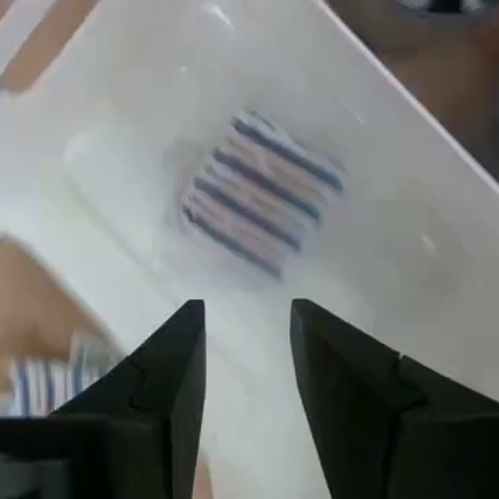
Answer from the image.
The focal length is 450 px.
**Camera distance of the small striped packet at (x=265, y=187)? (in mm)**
210

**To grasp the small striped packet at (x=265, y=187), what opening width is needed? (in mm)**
60

